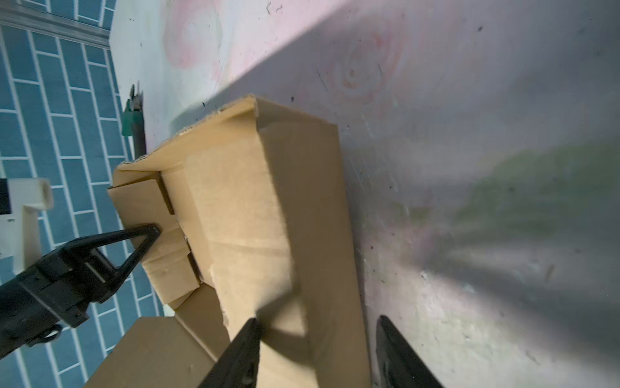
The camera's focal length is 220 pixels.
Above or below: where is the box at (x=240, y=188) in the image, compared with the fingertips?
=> above
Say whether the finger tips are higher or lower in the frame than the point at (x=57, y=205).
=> lower
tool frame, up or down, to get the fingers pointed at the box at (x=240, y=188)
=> up
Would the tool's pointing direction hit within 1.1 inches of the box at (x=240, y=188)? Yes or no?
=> no
